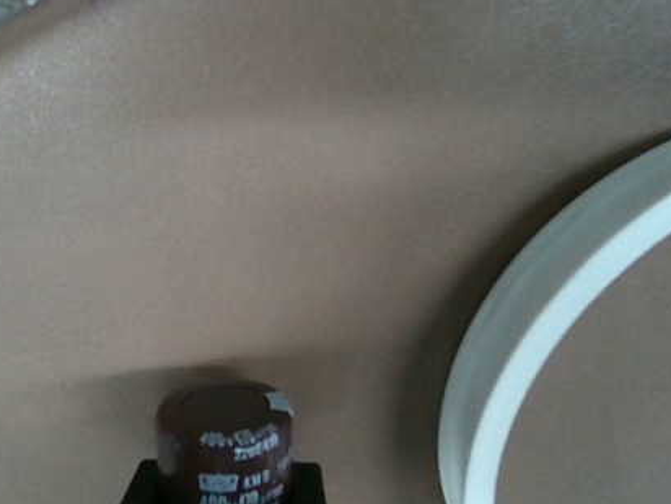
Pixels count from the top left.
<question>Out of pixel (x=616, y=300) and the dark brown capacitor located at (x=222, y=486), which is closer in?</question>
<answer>the dark brown capacitor located at (x=222, y=486)</answer>
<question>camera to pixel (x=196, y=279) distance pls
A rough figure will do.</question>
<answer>15 centimetres</answer>
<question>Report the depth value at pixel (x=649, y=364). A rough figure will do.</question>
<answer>17 centimetres</answer>
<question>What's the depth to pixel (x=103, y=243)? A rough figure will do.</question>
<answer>14 centimetres</answer>
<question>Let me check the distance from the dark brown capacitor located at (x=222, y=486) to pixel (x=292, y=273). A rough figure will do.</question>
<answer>5 centimetres</answer>
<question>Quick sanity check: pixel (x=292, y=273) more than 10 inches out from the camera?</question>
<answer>no</answer>
